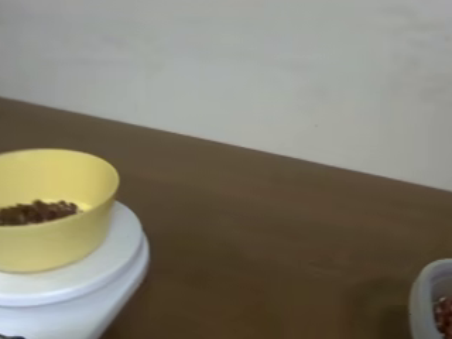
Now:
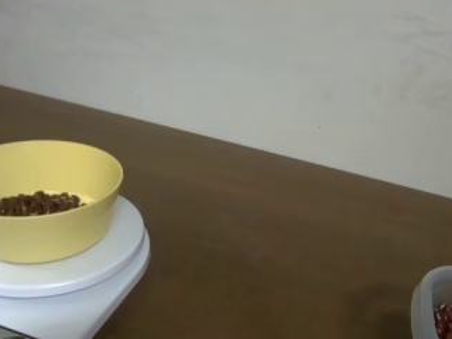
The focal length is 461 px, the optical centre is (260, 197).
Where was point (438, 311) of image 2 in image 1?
[438, 304]
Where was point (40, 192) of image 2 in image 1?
[37, 201]
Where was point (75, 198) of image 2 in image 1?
[72, 205]
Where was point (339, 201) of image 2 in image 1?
[338, 198]
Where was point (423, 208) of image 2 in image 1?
[422, 202]
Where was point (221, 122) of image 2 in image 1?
[217, 124]
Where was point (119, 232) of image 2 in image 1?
[117, 238]
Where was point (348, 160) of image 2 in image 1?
[345, 157]
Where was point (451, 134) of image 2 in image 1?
[447, 128]
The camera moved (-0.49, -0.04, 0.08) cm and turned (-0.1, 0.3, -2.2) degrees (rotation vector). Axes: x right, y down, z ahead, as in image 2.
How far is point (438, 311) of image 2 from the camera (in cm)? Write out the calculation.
Same point in image 1: (438, 304)
Lens distortion: small
With the camera's turn undone = (438, 304) rotated by (0.1, -0.3, 2.2) degrees = (431, 310)
Disparity in x = 431 - 438 = -7 px, too small to triangulate
Depth ≈ 31.1 cm
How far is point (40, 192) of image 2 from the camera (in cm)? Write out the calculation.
Same point in image 1: (37, 201)
Lens distortion: small
With the camera's turn undone = (37, 201) rotated by (0.1, -0.3, 2.2) degrees = (34, 192)
Disparity in x = 34 - 40 = -6 px, too small to triangulate
Depth ≈ 37.2 cm
